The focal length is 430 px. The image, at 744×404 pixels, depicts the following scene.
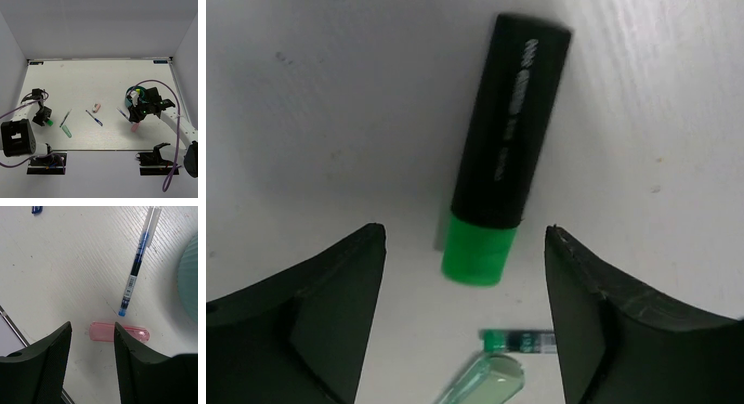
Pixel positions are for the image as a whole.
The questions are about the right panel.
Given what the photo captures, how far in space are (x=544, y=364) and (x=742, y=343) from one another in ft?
0.680

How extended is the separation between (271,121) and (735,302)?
0.220m

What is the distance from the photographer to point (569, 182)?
166mm

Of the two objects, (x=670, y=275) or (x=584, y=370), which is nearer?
(x=584, y=370)

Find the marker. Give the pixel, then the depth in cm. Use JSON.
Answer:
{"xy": [506, 139], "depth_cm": 14.2}

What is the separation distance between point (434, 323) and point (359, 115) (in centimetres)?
11.5

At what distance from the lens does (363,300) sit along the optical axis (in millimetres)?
125

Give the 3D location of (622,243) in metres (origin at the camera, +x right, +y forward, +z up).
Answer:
(0.063, 0.183, -0.018)

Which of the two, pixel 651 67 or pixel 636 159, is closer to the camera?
pixel 651 67

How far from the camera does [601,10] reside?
129 millimetres

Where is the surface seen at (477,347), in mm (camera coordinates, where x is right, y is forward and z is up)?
(1, 227, -77)

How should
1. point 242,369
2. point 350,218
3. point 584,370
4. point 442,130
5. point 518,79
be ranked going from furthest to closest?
point 350,218 → point 442,130 → point 518,79 → point 584,370 → point 242,369

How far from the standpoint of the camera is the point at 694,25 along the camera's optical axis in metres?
0.131

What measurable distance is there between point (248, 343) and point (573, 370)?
0.239 feet

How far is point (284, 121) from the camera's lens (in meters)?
0.154

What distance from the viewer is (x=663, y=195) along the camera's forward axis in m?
0.168

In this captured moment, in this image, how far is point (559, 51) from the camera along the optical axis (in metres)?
0.130

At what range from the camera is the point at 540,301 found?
0.674 feet
